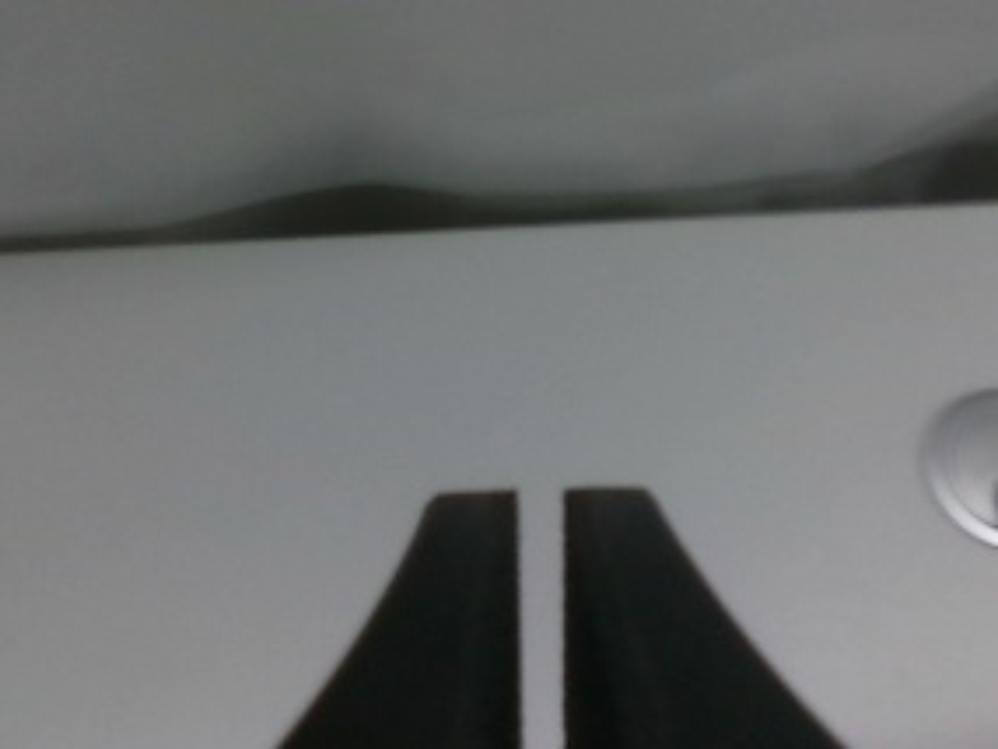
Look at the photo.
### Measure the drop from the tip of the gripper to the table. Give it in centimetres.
36.5

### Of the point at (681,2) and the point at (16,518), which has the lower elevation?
point at (16,518)

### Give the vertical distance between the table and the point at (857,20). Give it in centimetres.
6.2

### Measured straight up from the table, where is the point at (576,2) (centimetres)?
9.0

